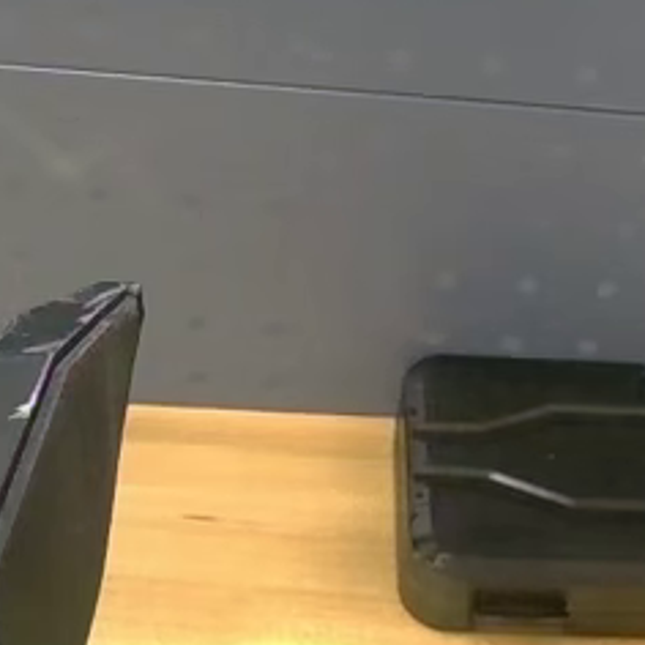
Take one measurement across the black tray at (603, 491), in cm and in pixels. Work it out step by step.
True span ≈ 8.5 cm
Edges: (599, 631), (607, 361)
Span in the image = √((607 − 599)² + (631 − 361)²) = 270 px
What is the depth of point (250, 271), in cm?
31.9
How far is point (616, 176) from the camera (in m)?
0.30
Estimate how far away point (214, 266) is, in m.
0.32
